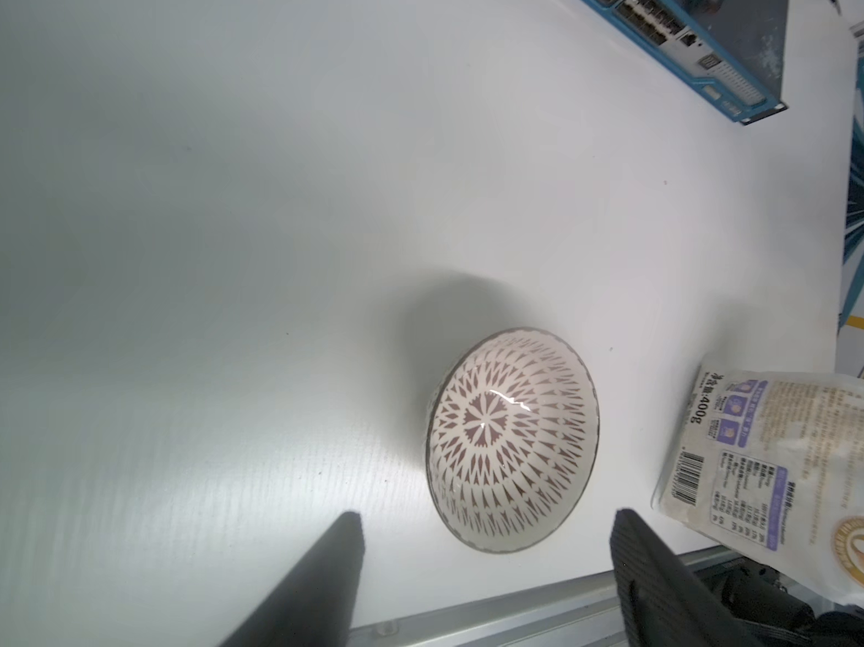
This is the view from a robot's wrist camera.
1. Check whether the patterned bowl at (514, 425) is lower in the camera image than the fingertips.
No.
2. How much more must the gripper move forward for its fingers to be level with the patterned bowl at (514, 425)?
0.129 meters from the fingertips.
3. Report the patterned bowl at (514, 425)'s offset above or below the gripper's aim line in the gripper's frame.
You'd move 0.086 meters down.
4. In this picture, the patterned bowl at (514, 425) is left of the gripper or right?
Pretty sure it's right.
